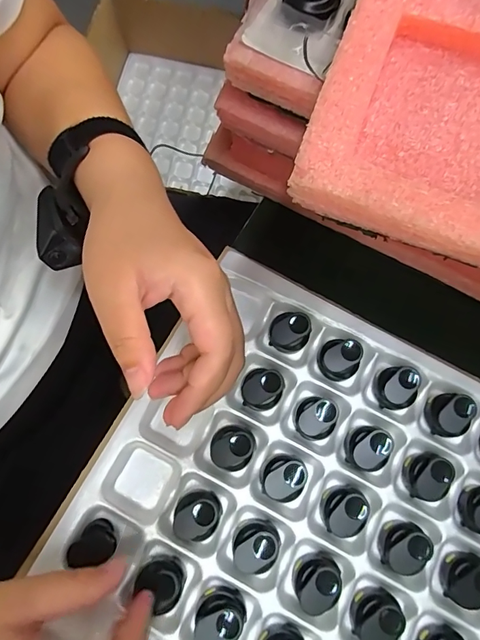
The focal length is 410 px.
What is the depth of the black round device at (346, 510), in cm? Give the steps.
Endpoints: (346, 487), (346, 538)
Actual size: about 3.3 cm
Size in the image = 538 - 487 = 51 px
Depth = focal length * actual size / size in the image = 410 * 3.3 / 51 = 26.5 cm
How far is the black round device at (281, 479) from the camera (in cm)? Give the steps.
Endpoints: (283, 455), (283, 503)
Actual size: about 3.1 cm
Size in the image = 503 - 455 = 48 px
Depth = focal length * actual size / size in the image = 410 * 3.1 / 48 = 26.5 cm
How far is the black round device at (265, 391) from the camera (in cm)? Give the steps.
Endpoints: (240, 389), (284, 389)
Actual size: about 3.0 cm
Size in the image = 284 - 240 = 44 px
Depth = focal length * actual size / size in the image = 410 * 3.0 / 44 = 28.0 cm
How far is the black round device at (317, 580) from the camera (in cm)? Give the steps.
Endpoints: (317, 553), (317, 615)
Actual size: about 3.8 cm
Size in the image = 615 - 553 = 62 px
Depth = focal length * actual size / size in the image = 410 * 3.8 / 62 = 25.1 cm
